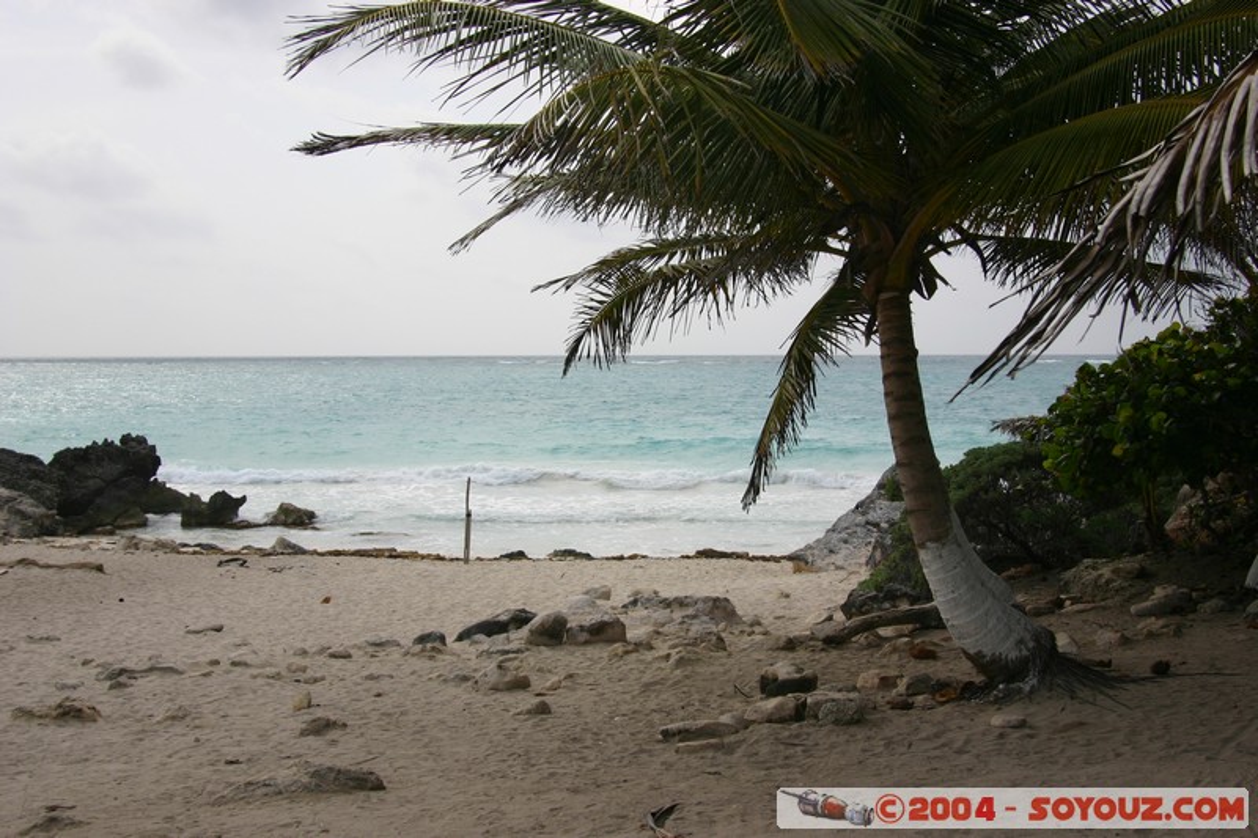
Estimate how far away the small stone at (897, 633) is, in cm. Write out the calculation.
Opposite edges: (870, 633), (918, 627)
Actual span: about 35.8 cm
Apparent span = sqrt((918 - 870)^2 + (633 - 627)^2) = 48 px
Focal length: about 1000 px
Depth = focal length * actual span / apparent span = 1000 * 35.8 / 48 = 745.8 cm
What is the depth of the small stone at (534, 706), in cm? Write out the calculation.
Opposite edges: (515, 711), (552, 709)
Actual span: about 22.4 cm
Apparent span = sqrt((552 - 515)^2 + (711 - 709)^2) = 37 px
Depth = focal length * actual span / apparent span = 1000 * 22.4 / 37 = 605.4 cm
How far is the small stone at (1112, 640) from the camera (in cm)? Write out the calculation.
Opposite edges: (1094, 639), (1130, 639)
Actual span: about 22.7 cm
Apparent span = 1130 - 1094 = 36 px
Depth = focal length * actual span / apparent span = 1000 * 22.7 / 36 = 630.6 cm
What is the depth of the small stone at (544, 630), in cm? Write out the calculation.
Opposite edges: (526, 628), (567, 628)
Actual span: about 34.0 cm
Apparent span = 567 - 526 = 41 px
Depth = focal length * actual span / apparent span = 1000 * 34.0 / 41 = 829.3 cm
